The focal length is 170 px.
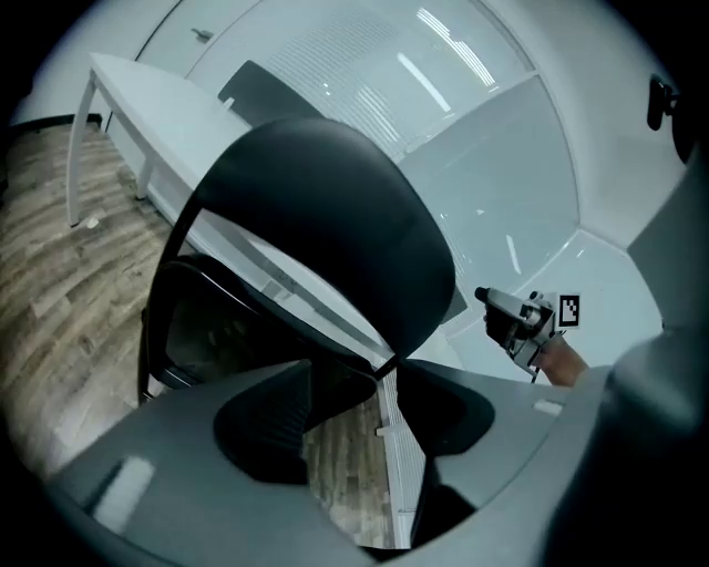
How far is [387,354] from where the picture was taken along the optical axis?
356mm

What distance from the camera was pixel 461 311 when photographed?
1.055 m

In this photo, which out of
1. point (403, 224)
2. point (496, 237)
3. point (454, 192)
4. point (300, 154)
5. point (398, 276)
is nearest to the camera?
point (300, 154)

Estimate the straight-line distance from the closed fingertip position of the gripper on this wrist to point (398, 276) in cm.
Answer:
16.0

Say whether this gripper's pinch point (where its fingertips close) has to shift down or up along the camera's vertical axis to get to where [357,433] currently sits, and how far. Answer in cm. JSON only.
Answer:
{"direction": "down", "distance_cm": 93.8}

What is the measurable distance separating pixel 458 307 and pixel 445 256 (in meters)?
1.007

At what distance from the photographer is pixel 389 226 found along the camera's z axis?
0.209 m

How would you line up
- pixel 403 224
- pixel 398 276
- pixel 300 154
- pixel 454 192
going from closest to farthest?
1. pixel 300 154
2. pixel 403 224
3. pixel 398 276
4. pixel 454 192

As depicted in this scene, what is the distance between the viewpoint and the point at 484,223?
30.64 inches

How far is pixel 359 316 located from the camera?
11.72 inches

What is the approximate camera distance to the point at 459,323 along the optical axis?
117.1 centimetres

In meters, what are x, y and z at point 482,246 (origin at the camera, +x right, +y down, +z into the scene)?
(0.785, -0.213, 0.849)

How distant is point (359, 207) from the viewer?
19.4 cm

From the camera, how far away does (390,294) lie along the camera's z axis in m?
0.256

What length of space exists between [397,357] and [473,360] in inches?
42.63

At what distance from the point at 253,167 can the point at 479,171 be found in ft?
3.291

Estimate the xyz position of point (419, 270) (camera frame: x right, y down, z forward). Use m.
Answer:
(0.102, -0.017, 0.244)

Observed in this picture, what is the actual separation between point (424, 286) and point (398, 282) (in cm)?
4.8

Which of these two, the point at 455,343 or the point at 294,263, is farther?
the point at 455,343

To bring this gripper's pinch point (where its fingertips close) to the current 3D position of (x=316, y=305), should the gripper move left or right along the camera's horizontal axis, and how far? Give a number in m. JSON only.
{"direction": "left", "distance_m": 0.071}

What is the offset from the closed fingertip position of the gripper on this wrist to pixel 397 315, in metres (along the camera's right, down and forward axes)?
(0.069, 0.003, 0.166)

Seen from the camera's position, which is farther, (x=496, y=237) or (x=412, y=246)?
(x=496, y=237)

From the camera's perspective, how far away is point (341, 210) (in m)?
0.194

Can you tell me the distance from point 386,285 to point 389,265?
0.105 ft

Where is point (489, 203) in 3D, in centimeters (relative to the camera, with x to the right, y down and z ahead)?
(75.4, -43.3, 71.9)

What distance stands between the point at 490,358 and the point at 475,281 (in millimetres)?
538

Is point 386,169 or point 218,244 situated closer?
point 386,169
